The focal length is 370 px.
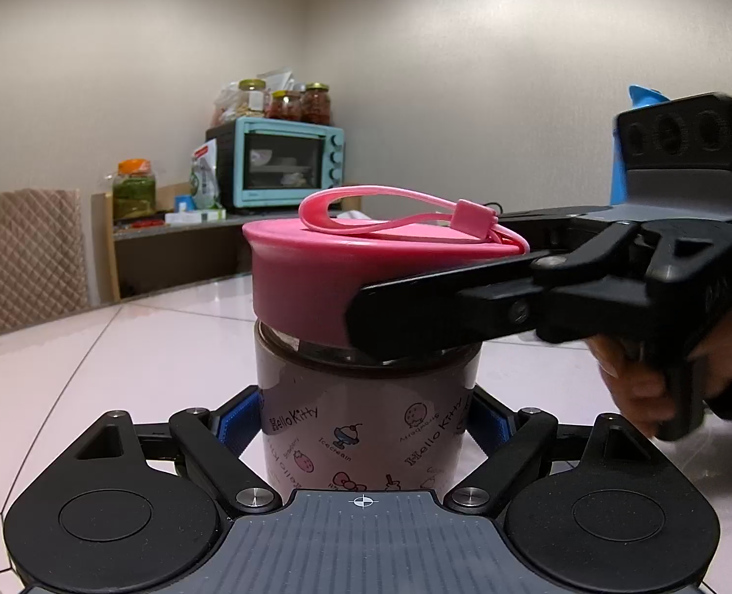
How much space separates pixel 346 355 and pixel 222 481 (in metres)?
0.043

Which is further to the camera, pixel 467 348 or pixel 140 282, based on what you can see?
pixel 140 282

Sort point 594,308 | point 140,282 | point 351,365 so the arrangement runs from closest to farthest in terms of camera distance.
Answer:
1. point 594,308
2. point 351,365
3. point 140,282

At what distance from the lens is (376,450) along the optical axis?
96mm

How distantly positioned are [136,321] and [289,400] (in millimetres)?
375

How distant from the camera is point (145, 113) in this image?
0.965 meters

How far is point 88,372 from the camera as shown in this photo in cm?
25.6

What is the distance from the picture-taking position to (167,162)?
3.533 ft

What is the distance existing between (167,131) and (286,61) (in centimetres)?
61.4

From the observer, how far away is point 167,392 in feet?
0.821

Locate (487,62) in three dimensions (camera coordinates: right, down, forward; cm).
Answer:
(37.2, -71.8, 91.1)

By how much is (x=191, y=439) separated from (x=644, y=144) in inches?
8.77

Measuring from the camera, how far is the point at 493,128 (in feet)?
3.147

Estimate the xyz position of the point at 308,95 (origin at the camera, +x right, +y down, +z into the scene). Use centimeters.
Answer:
(-20.6, -72.7, 117.3)

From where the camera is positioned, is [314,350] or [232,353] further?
[232,353]

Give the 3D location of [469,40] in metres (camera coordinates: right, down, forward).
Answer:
(0.328, -0.815, 0.922)

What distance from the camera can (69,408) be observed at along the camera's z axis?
20.5 cm

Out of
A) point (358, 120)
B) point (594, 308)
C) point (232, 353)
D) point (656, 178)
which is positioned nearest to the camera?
point (594, 308)

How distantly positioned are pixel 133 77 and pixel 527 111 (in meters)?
1.260

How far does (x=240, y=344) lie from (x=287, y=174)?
0.971m

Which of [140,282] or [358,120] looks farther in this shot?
[358,120]

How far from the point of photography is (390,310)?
83mm

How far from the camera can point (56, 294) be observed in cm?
75.8
